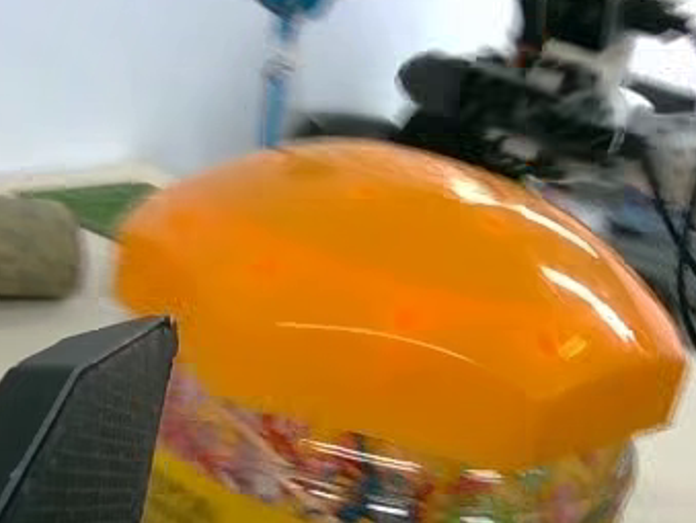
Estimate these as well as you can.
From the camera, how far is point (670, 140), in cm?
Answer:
43.4
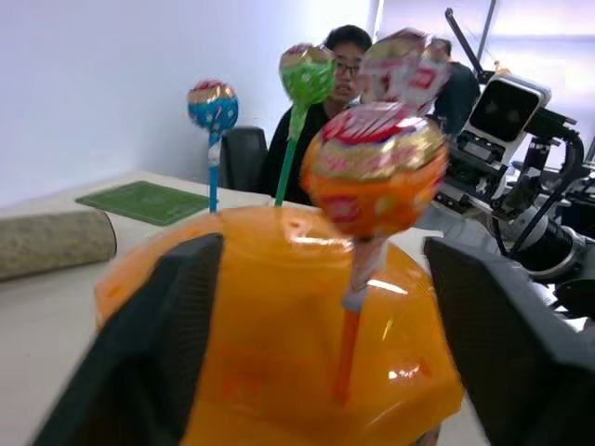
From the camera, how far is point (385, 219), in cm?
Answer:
9.1
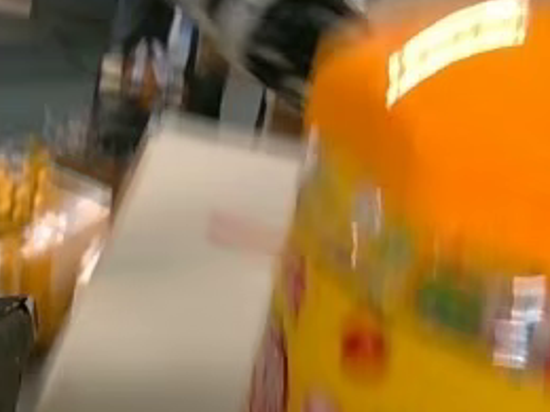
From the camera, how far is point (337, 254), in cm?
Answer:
20.3
